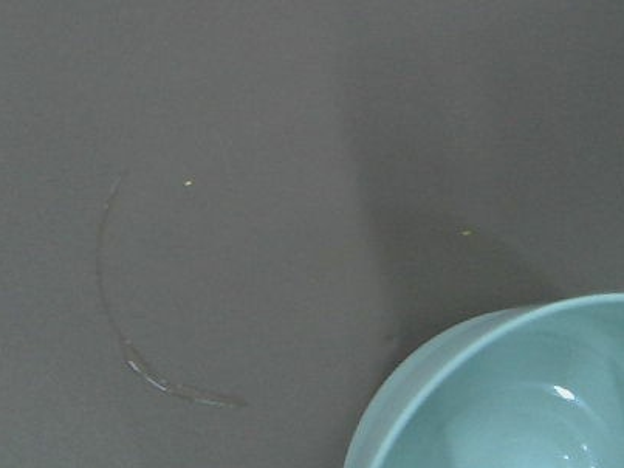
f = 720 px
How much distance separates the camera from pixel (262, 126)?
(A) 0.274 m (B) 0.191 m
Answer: (B) 0.191 m
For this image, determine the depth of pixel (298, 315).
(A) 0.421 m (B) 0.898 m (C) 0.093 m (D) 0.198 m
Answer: (D) 0.198 m
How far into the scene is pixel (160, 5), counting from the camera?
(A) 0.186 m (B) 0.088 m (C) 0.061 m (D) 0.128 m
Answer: (A) 0.186 m
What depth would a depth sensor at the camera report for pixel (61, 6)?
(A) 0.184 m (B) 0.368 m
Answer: (A) 0.184 m
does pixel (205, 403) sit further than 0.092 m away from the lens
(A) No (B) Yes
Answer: (B) Yes
